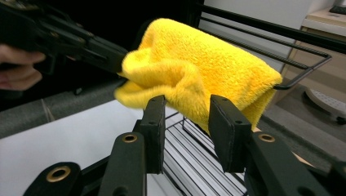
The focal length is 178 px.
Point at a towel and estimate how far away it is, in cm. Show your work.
Pixel: (204, 69)
Opposite edges: (126, 55), (268, 103)
Span in pixels = √((268 − 126)² + (103 − 55)²) = 150 px
Real span ≈ 13.8 cm
Depth = focal length × real span ÷ span in pixels = 178 × 13.8 ÷ 150 = 16.4 cm
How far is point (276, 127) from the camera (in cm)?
132.2
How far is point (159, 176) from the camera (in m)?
0.343
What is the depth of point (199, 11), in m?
1.290
